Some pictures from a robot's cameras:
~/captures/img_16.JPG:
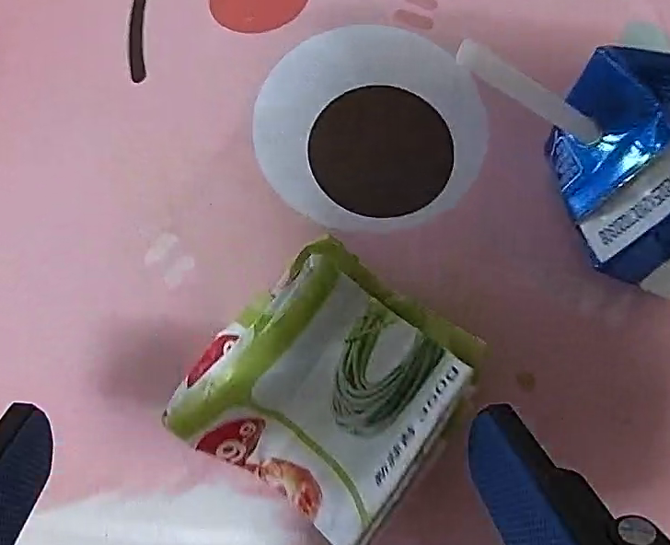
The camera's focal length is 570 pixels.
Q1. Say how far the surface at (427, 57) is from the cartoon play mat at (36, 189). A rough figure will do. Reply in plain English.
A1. ~13 centimeters

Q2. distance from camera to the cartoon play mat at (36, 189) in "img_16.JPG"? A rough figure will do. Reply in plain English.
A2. 16 centimeters.

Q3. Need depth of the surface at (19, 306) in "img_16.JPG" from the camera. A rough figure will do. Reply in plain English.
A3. Roughly 15 centimeters from the viewpoint.

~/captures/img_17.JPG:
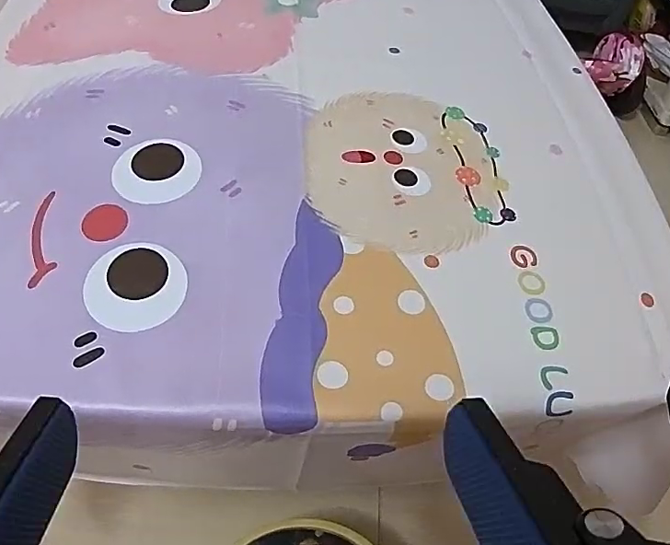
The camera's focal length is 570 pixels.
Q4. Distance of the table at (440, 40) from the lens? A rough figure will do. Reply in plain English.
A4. The camera is 54 centimeters from the table at (440, 40).

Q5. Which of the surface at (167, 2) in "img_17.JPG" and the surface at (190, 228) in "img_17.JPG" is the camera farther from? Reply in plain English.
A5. That would be the surface at (167, 2) in "img_17.JPG".

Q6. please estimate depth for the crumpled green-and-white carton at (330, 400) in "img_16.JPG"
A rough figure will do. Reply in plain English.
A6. Roughly 12 centimeters.

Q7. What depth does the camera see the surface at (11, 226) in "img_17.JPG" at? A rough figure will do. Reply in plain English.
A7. Looks like 36 centimeters.

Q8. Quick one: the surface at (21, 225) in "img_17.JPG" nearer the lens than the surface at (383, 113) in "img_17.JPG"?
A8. yes

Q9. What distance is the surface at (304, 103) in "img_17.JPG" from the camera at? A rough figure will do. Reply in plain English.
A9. Estimated at 46 centimeters.

